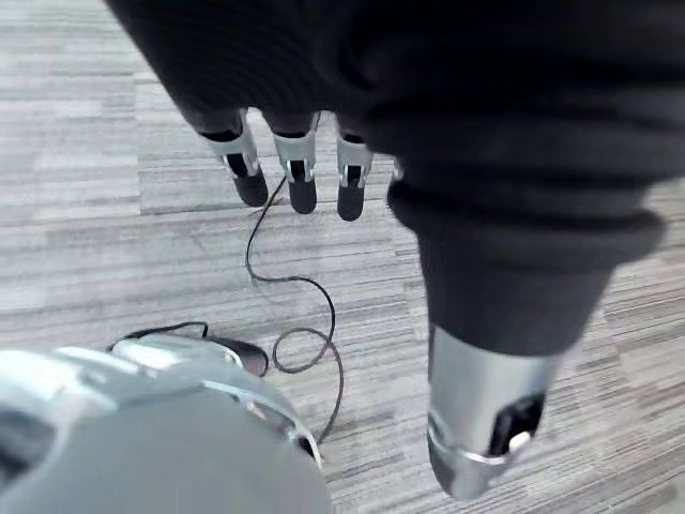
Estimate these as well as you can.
[INFO] range to pixel (332, 353): 58.4 centimeters
[INFO] pixel (195, 72) range from camera: 7.0 centimeters
[INFO] pixel (110, 412) depth estimate: 13.4 centimeters
[INFO] est. distance pixel (110, 412) to pixel (135, 218): 50.0 centimeters
[INFO] distance from pixel (553, 419) to pixel (335, 39): 79.9 centimeters
[INFO] more remote of pixel (335, 39) and pixel (135, 218): pixel (135, 218)
[INFO] depth to pixel (553, 419): 64.8 centimeters
[INFO] pixel (392, 233) camera range: 66.5 centimeters
